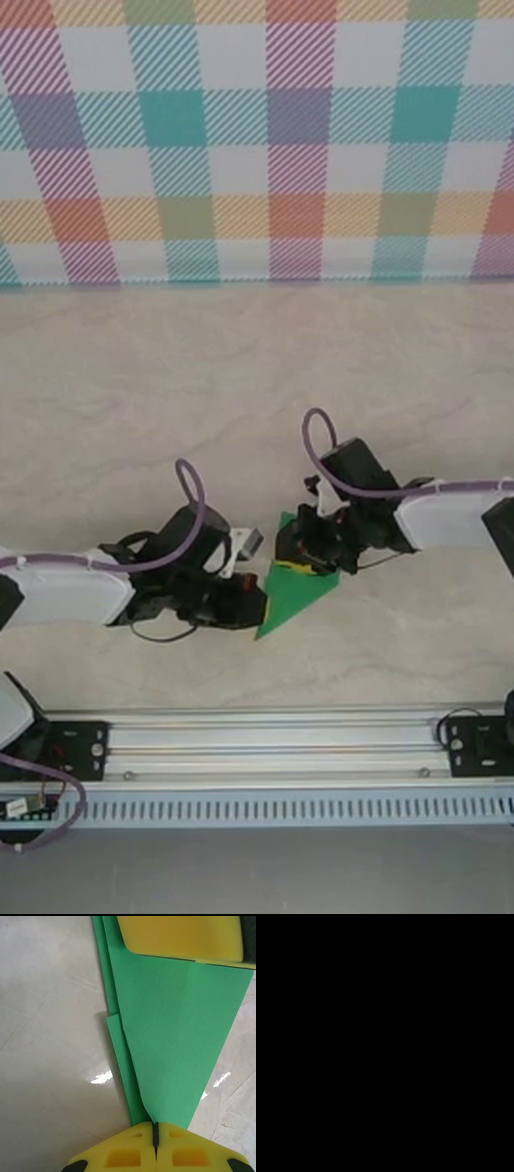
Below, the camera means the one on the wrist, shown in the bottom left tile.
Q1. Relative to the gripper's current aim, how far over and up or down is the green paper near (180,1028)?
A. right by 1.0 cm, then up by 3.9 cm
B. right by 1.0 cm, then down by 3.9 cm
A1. A

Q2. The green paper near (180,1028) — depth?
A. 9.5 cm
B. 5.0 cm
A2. A

